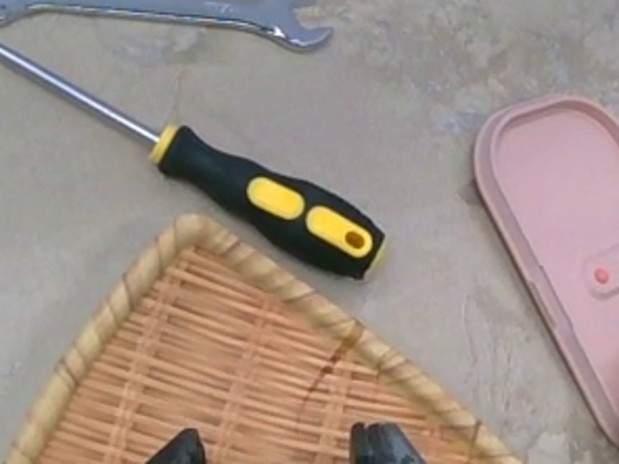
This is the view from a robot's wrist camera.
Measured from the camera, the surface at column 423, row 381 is 338 mm away.
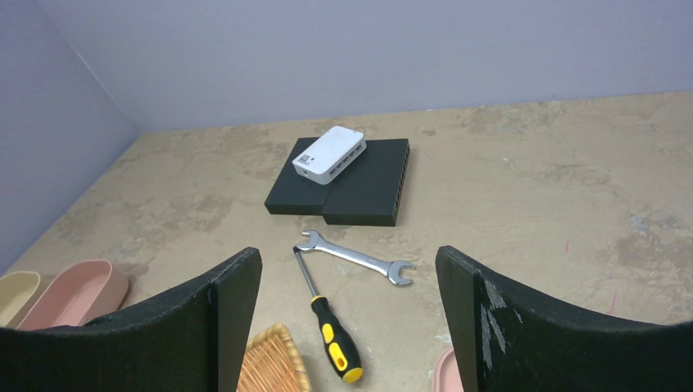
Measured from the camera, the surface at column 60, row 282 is 502 mm away.
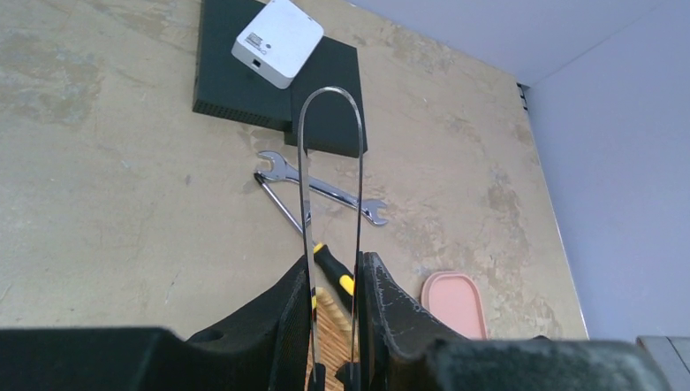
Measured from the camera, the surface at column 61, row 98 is 337 mm away.
